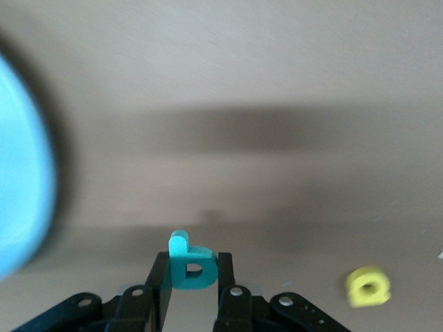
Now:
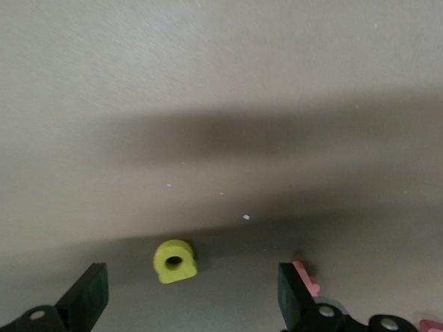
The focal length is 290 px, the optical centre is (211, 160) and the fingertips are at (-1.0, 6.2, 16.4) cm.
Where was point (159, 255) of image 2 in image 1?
[357, 281]
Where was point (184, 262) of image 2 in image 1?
[378, 291]
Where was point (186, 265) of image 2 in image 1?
[379, 294]
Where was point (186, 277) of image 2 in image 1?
[376, 304]
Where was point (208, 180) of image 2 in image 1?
[414, 218]
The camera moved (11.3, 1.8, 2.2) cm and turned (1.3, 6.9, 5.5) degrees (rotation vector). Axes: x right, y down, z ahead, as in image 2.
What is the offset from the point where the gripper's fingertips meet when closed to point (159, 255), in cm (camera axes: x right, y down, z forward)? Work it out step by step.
Match in image 1: (357, 281)
Lens distortion: small
Without the rotation = (357, 281) rotated by (-1.3, -6.9, -5.5) degrees = (327, 270)
Parallax in x = 327 - 159 = 168 px
Pixels from centre = 327 - 211 = 116 px
Depth = (focal length * move right - pixels from centre * move ahead) / parallax = (290 * 11.3 - 116 * 2.2) / 168 = (3277 - 255.2) / 168 = 3021.8 / 168 = 18.0 cm
Right of the camera = (x - centre x) * depth / focal length = (159 - 211) * 18.0 / 290 = -3.2 cm
Down from the camera = (y - centre y) * depth / focal length = (255 - 160) * 18.0 / 290 = 5.9 cm
Offset = (right, down, depth) - fingertips = (-3.2, 5.9, 18.0) - (-1.0, 6.2, 16.4) = (-2.2, -0.3, 1.6) cm
Would the fingertips close on that exact spot? no
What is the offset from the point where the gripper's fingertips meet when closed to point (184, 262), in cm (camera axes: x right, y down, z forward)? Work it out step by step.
Match in image 1: (378, 291)
Lens distortion: small
Without the rotation = (378, 291) rotated by (-1.3, -6.9, -5.5) degrees = (347, 276)
Parallax in x = 347 - 184 = 163 px
Pixels from centre = 347 - 211 = 136 px
Depth = (focal length * move right - pixels from centre * move ahead) / parallax = (290 * 11.3 - 136 * 2.2) / 163 = (3277 - 299.2) / 163 = 2977.8 / 163 = 18.3 cm
Right of the camera = (x - centre x) * depth / focal length = (184 - 211) * 18.3 / 290 = -1.7 cm
Down from the camera = (y - centre y) * depth / focal length = (262 - 160) * 18.3 / 290 = 6.4 cm
Offset = (right, down, depth) - fingertips = (-1.7, 6.4, 18.3) - (-1.0, 6.2, 16.4) = (-0.7, 0.2, 1.9) cm
Would the fingertips close on that exact spot? no
